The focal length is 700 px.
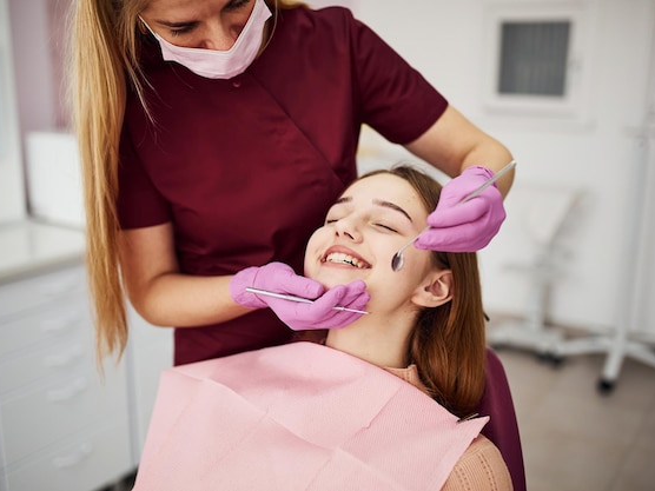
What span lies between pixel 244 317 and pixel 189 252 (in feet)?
0.53

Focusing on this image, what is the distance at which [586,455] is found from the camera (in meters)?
2.61

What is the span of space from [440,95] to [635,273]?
2539mm

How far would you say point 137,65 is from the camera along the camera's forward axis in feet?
3.61

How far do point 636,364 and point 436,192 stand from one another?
8.28 feet

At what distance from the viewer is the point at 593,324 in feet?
11.7

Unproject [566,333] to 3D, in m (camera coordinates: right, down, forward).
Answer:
(1.24, 0.46, 3.61)

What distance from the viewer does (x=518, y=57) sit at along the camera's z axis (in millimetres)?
3517

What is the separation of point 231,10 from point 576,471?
7.00ft

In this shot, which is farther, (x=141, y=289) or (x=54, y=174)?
(x=54, y=174)

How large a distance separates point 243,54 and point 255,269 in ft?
1.12

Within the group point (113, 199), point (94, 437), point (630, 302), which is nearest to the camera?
point (113, 199)

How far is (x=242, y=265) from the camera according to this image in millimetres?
1262

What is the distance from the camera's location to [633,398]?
9.92ft

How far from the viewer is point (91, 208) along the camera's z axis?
3.76 feet

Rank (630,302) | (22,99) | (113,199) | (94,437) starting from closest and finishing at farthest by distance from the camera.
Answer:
(113,199)
(94,437)
(22,99)
(630,302)

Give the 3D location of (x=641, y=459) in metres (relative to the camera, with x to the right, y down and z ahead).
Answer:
(1.16, 0.79, 2.57)

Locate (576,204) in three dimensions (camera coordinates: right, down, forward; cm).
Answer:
(124, -21, 345)

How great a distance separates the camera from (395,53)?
128 cm

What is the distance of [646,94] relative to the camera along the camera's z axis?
321cm

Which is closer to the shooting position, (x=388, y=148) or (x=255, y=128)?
(x=255, y=128)

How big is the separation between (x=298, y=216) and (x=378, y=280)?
184 mm

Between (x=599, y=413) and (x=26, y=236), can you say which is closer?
(x=26, y=236)
